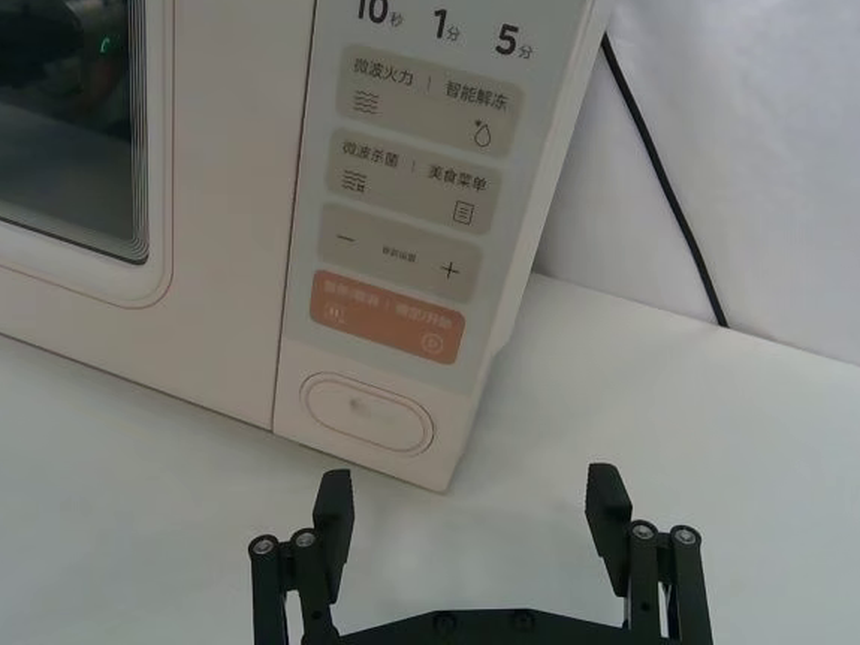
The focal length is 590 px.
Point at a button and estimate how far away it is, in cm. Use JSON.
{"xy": [365, 415], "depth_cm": 24.1}
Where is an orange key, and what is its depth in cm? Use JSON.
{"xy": [386, 316], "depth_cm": 21.9}
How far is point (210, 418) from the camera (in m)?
0.278
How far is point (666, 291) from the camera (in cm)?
49.9
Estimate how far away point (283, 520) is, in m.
0.235
